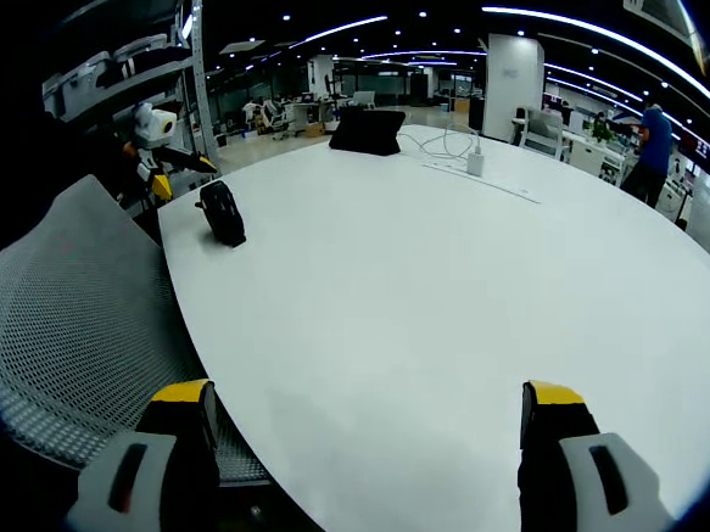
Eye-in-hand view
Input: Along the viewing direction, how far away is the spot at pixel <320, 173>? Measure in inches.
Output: 22.5 in
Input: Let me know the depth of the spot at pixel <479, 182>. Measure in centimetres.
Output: 50.1 cm
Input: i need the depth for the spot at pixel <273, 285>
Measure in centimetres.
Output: 28.8 cm
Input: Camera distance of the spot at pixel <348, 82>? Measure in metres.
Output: 5.149 m
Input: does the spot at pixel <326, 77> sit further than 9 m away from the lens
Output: no
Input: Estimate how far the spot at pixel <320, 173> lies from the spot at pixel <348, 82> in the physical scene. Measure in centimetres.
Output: 624.4 cm
